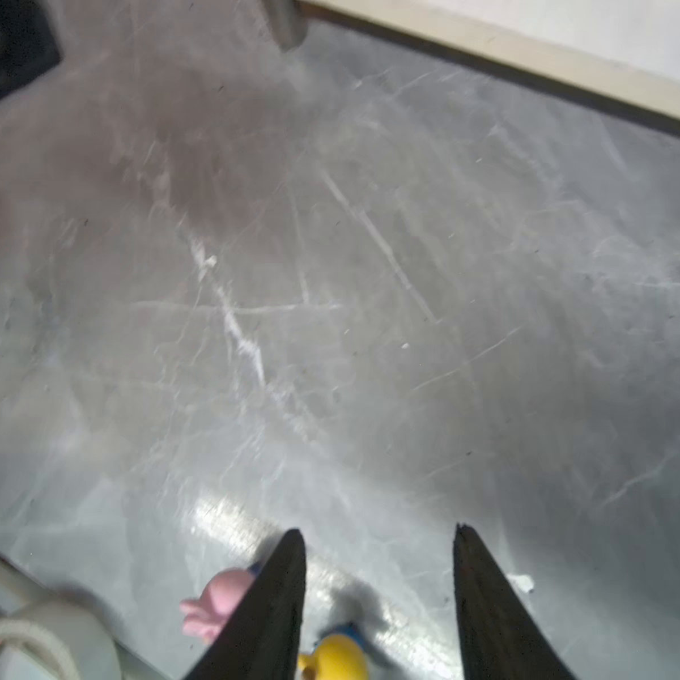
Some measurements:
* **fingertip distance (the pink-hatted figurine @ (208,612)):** 0.120 m
